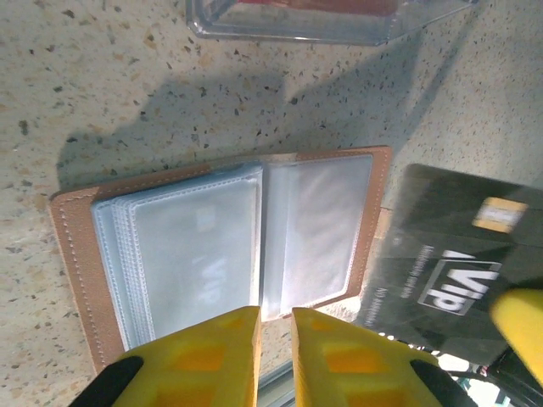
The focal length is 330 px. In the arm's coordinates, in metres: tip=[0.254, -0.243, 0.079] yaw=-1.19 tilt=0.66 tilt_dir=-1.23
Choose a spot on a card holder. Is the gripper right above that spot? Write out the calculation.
Card holder: pixel (195, 246)
Where the gripper would land: (192, 237)
Offset right in the picture: about 0.000 m
Offset up in the picture: about -0.004 m
Picture right, in the arm's axes = (cos(yaw), sin(yaw)) = (cos(-1.19), sin(-1.19)) = (0.372, -0.928)
Picture up, in the arm's axes = (-sin(yaw), cos(yaw)) = (0.928, 0.372)
Move = offset right * picture right + offset up * picture up = 0.000 * (0.372, -0.928) + (-0.004) * (0.928, 0.372) = (-0.004, -0.001) m
New position = tip + move = (0.254, -0.243) + (-0.004, -0.001) = (0.250, -0.244) m
Length of the move = sqrt((-0.004)^2 + (-0.001)^2) = 0.004 m
Lined up (within 0.02 m)? 0.004 < 0.02, so yes
